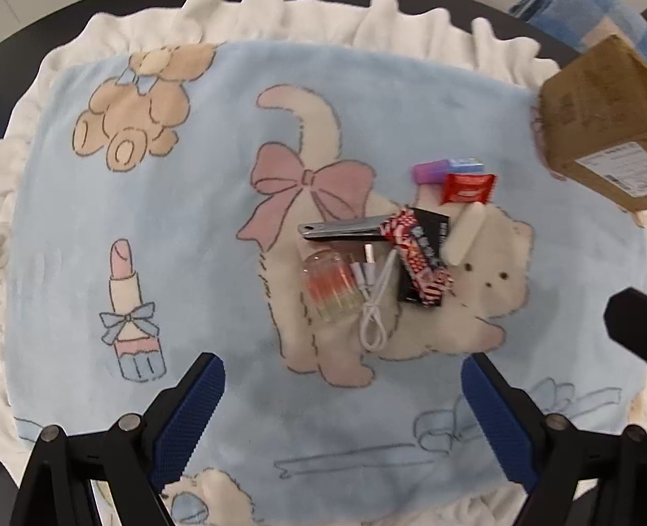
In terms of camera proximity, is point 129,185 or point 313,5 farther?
point 313,5

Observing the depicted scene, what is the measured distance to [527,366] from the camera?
0.209 metres

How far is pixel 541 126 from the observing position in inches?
9.51

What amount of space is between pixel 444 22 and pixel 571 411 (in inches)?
15.86

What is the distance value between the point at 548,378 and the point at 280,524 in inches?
9.66

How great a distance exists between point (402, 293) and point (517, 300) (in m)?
0.103

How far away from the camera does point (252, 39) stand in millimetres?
210

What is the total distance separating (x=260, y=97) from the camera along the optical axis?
20.8cm

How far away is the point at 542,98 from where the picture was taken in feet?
0.777

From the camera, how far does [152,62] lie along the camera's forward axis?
194 millimetres

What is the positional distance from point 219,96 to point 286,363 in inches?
7.62

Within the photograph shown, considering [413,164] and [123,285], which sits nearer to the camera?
[123,285]

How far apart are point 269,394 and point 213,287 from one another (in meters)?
0.076

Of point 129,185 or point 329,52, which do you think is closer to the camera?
point 129,185

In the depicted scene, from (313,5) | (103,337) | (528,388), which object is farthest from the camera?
(313,5)

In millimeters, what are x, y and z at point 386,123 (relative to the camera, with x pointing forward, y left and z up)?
(219, -46, 104)

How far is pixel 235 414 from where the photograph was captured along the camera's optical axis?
0.181 meters

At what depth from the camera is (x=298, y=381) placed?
0.621 ft

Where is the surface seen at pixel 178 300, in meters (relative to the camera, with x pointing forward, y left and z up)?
(0.185, 0.092, -0.023)

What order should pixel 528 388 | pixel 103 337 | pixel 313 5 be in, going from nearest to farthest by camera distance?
pixel 103 337 < pixel 528 388 < pixel 313 5

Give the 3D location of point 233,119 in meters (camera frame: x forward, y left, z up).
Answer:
(0.204, 0.065, 0.101)

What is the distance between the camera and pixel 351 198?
20.9 cm

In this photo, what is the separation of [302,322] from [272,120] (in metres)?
0.140
